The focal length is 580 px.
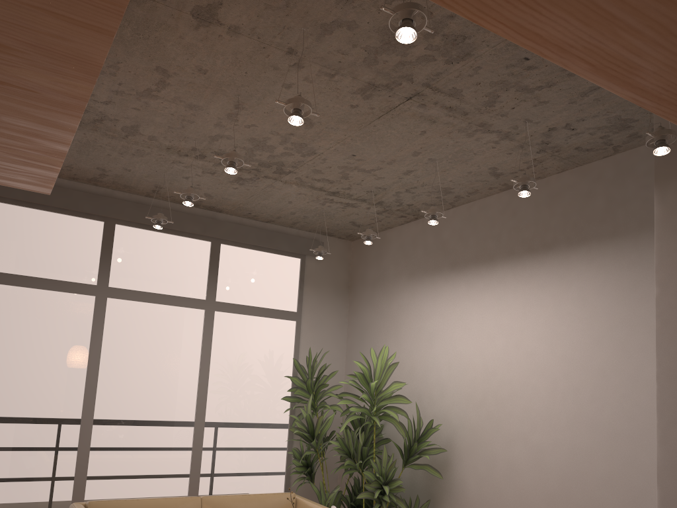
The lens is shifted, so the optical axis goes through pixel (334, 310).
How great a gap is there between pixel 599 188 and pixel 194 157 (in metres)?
2.96

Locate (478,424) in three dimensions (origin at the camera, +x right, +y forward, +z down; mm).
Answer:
(1168, 4732, 926)

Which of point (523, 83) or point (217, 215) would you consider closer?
point (523, 83)

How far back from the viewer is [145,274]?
5.50m

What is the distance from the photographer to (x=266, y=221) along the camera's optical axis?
6.13m

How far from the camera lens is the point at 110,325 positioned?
5.30m

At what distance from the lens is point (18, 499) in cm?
482

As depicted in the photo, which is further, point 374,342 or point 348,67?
point 374,342

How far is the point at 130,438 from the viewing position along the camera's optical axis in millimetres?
5313

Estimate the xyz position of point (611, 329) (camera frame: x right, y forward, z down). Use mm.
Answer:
(1816, 3827, 120)

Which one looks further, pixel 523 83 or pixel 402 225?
pixel 402 225

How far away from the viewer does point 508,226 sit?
471cm

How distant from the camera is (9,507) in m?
4.78

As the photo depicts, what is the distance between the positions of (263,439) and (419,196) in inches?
114

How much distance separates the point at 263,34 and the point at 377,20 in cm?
57

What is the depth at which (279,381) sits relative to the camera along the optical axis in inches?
241

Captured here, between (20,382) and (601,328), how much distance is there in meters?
4.56

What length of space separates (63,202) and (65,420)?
1901 millimetres

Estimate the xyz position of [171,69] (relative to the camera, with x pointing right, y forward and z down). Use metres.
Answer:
(-0.90, 3.22, -1.33)

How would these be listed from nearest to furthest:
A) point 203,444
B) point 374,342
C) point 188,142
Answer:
1. point 188,142
2. point 203,444
3. point 374,342

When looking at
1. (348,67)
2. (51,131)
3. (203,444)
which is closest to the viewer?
(51,131)

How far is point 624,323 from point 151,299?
4.00 metres

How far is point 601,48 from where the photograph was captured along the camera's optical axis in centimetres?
178
